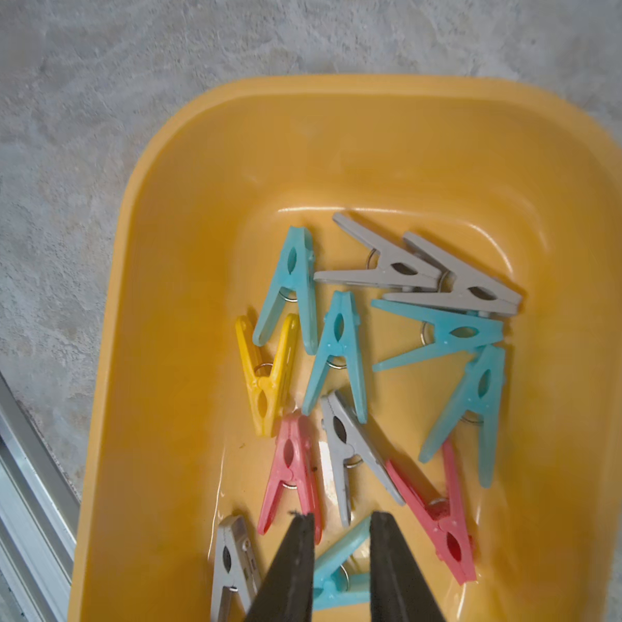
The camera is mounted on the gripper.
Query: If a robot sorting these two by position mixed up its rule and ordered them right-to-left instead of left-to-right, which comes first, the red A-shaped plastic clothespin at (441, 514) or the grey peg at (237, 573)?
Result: the red A-shaped plastic clothespin
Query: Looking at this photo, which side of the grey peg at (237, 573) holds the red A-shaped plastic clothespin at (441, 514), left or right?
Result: right
